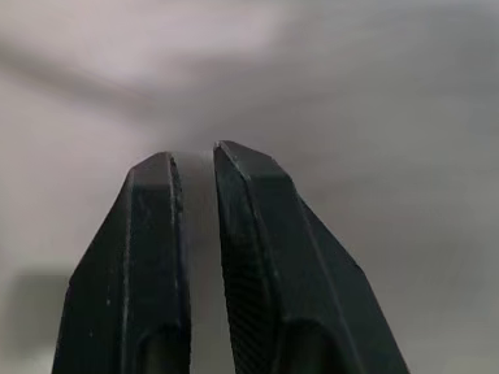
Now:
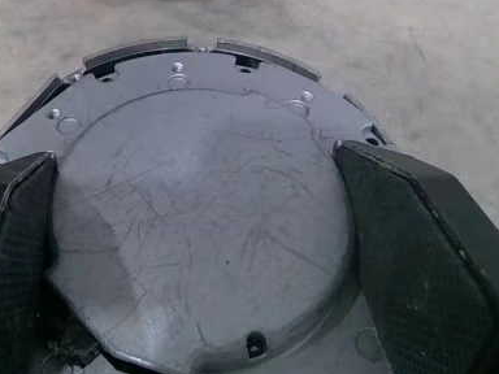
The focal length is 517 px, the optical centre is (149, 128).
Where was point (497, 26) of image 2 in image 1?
out of view
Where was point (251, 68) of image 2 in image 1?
out of view
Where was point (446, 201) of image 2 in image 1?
on the gripper
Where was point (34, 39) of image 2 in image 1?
out of view
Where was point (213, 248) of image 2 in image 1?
out of view
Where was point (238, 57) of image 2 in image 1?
out of view
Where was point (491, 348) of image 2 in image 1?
on the gripper
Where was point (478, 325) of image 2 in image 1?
on the gripper
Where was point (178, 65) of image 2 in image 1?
out of view
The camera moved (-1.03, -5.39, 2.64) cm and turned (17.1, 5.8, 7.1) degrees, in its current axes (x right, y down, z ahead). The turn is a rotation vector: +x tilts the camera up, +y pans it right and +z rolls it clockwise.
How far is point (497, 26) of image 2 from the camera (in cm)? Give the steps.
In image 1: out of view, so can't triangulate
Depth ≈ 16.7 cm
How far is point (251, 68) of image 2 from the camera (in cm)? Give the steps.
In image 1: out of view, so can't triangulate
Depth ≈ 12.4 cm
